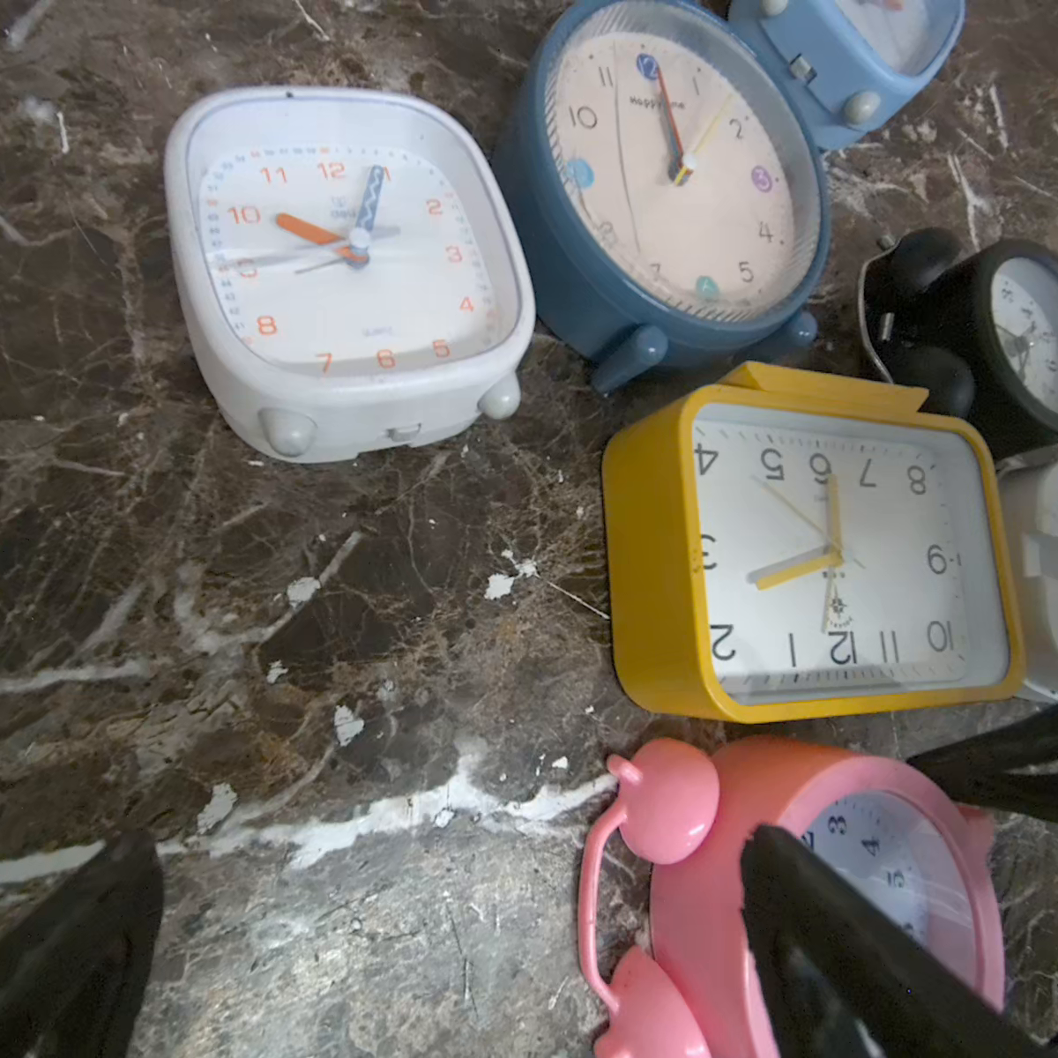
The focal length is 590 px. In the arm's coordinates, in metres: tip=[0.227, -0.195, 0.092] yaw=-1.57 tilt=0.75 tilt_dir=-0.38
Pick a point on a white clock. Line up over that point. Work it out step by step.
White clock: pixel (348, 255)
Spot straight below the gripper: (358, 776)
Offset right in the picture: about -0.013 m
Offset up in the picture: about 0.131 m
Picture right, in the arm's axes = (cos(yaw), sin(yaw)) = (cos(-1.57), sin(-1.57)) = (0.001, -1.000)
Picture up, in the arm's axes = (-sin(yaw), cos(yaw)) = (1.000, 0.001)
Move = offset right * picture right + offset up * picture up = -0.013 * (0.001, -1.000) + 0.131 * (1.000, 0.001) = (0.131, 0.013) m
New position = tip + move = (0.227, -0.195) + (0.131, 0.013) = (0.358, -0.182) m
Length of the move = sqrt(0.131^2 + 0.013^2) = 0.132 m
Lined up already (within 0.02 m)? 0.132 >= 0.02, so no
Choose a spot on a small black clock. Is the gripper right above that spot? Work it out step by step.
Small black clock: pixel (983, 328)
Spot straight below the gripper: (358, 776)
Offset right in the picture: about 0.229 m
Offset up in the picture: about 0.147 m
Picture right, in the arm's axes = (cos(yaw), sin(yaw)) = (cos(-1.57), sin(-1.57)) = (0.001, -1.000)
Picture up, in the arm's axes = (-sin(yaw), cos(yaw)) = (1.000, 0.001)
Move = offset right * picture right + offset up * picture up = 0.229 * (0.001, -1.000) + 0.147 * (1.000, 0.001) = (0.147, -0.229) m
New position = tip + move = (0.227, -0.195) + (0.147, -0.229) = (0.374, -0.424) m
Length of the move = sqrt(0.147^2 + (-0.229)^2) = 0.272 m
Lined up (within 0.02 m)? 0.272 >= 0.02, so no
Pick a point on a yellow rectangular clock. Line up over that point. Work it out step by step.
Yellow rectangular clock: pixel (813, 589)
Spot straight below the gripper: (358, 776)
Offset right in the picture: about 0.149 m
Offset up in the picture: about 0.052 m
Picture right, in the arm's axes = (cos(yaw), sin(yaw)) = (cos(-1.57), sin(-1.57)) = (0.001, -1.000)
Picture up, in the arm's axes = (-sin(yaw), cos(yaw)) = (1.000, 0.001)
Move = offset right * picture right + offset up * picture up = 0.149 * (0.001, -1.000) + 0.052 * (1.000, 0.001) = (0.052, -0.149) m
New position = tip + move = (0.227, -0.195) + (0.052, -0.149) = (0.279, -0.344) m
Length of the move = sqrt(0.052^2 + (-0.149)^2) = 0.158 m
Lined up already (within 0.02 m)? 0.158 >= 0.02, so no
